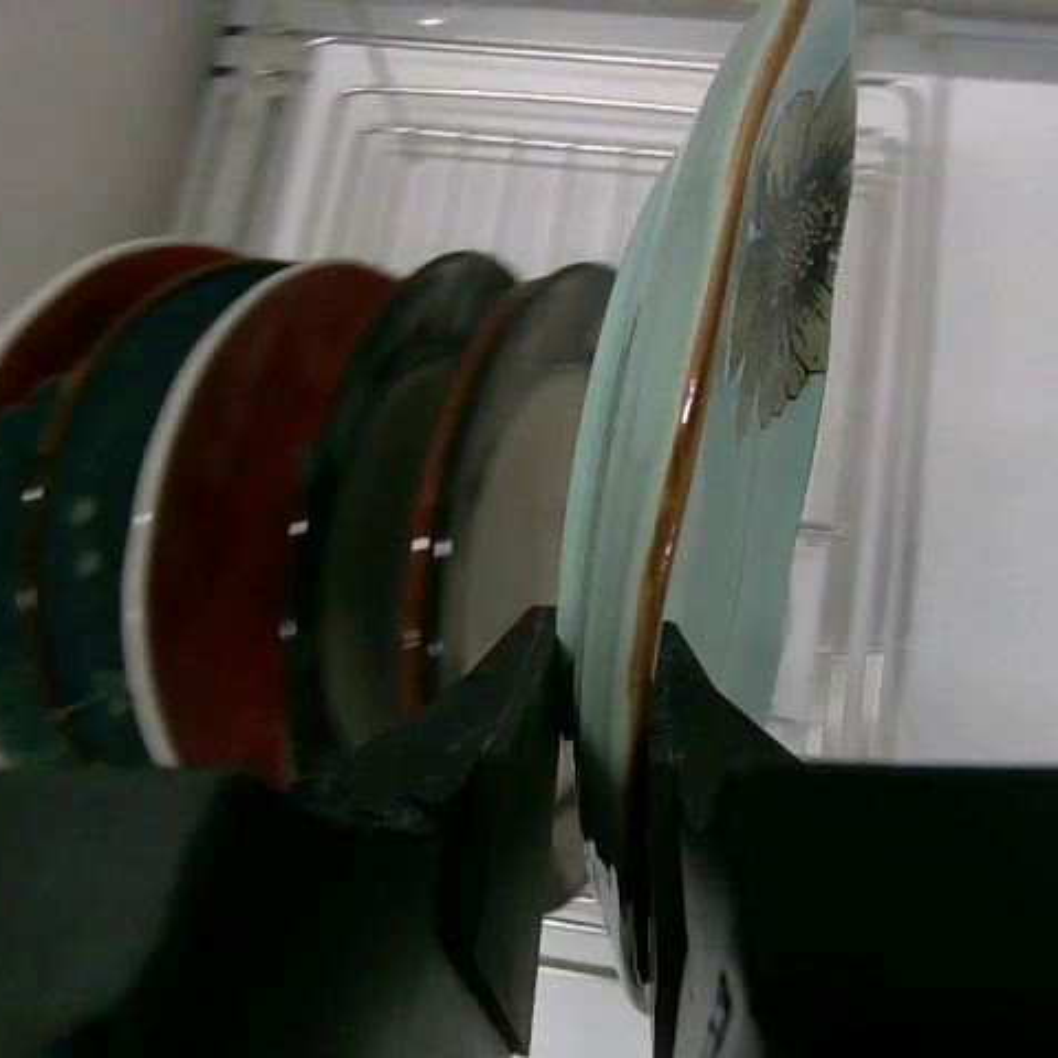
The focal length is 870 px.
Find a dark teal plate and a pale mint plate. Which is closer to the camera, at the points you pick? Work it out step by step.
Dark teal plate: at (76, 541), depth ≈ 23.5 cm
Pale mint plate: at (697, 430), depth ≈ 12.1 cm
Depths: 12.1 < 23.5
Answer: pale mint plate
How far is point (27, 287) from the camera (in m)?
0.438
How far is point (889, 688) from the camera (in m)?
0.419
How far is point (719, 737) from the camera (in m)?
0.091
